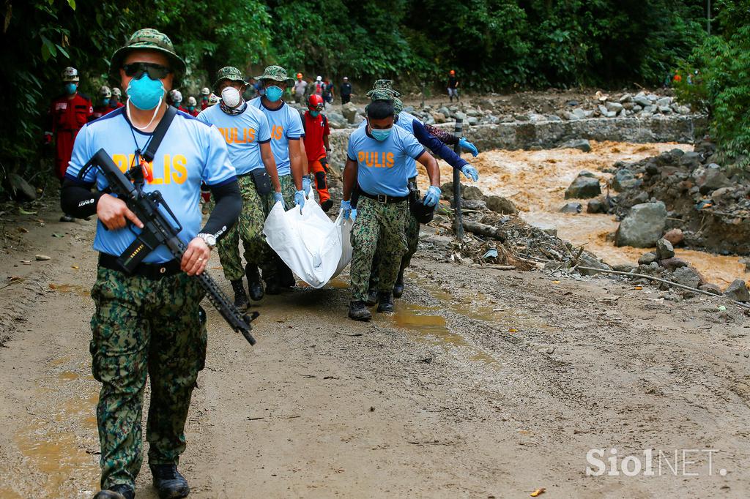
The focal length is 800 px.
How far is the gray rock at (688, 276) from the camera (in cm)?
856.2
